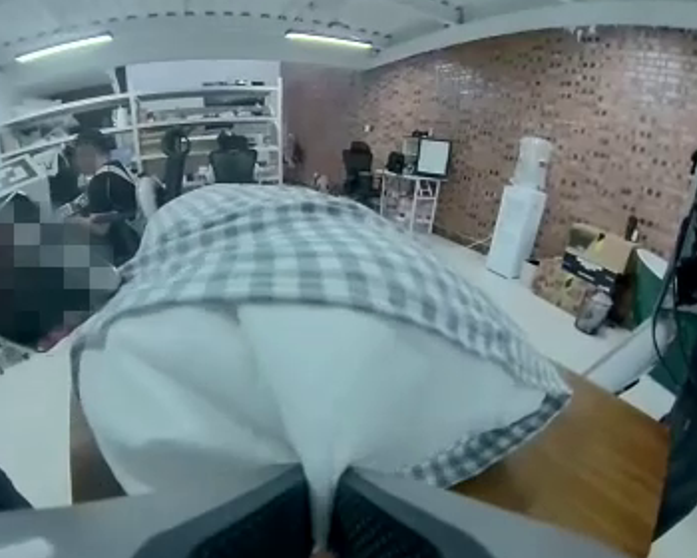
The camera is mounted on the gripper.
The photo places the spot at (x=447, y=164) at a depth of 11.5 feet.
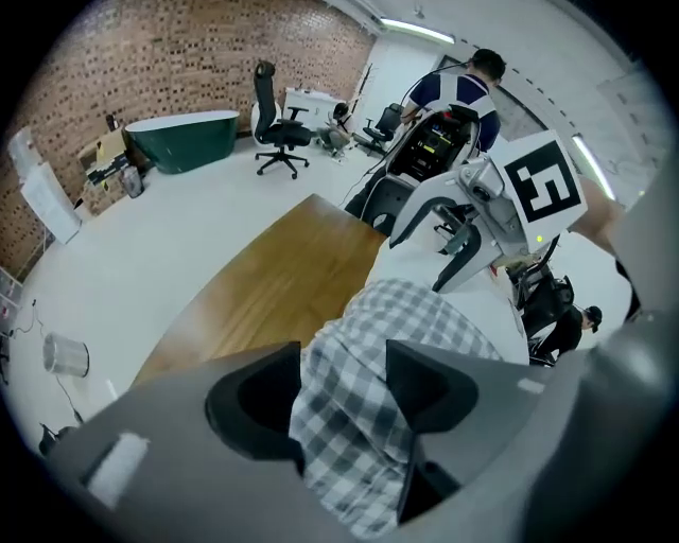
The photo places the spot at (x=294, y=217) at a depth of 1.2 feet.
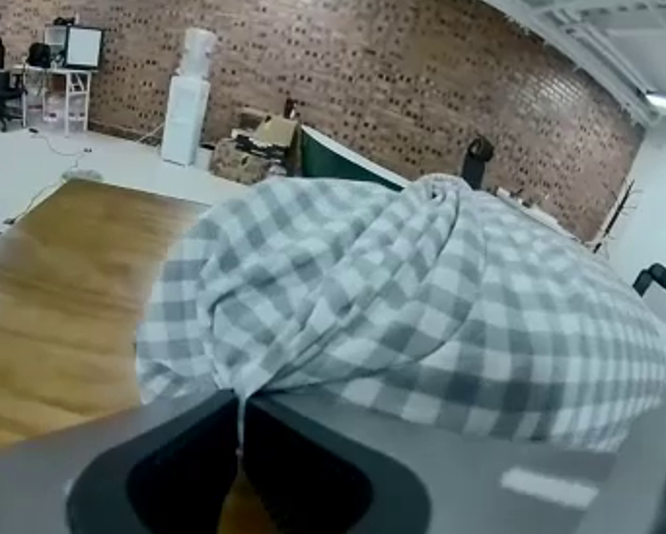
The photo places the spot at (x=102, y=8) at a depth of 5.9 feet.
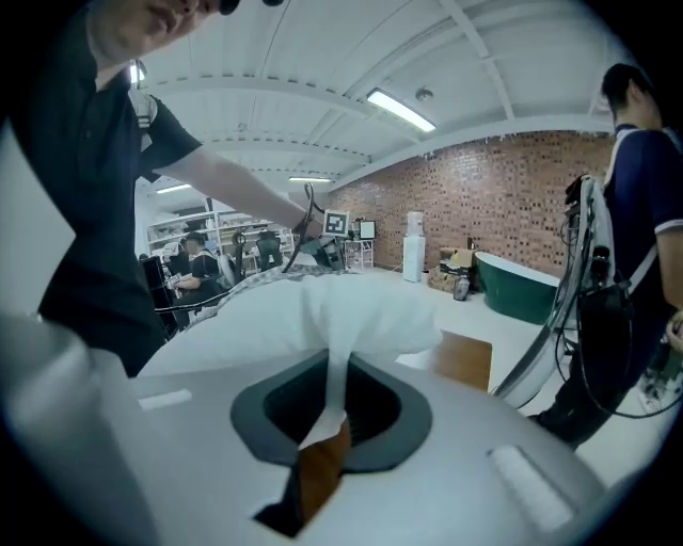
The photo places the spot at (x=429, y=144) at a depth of 7.7 feet.
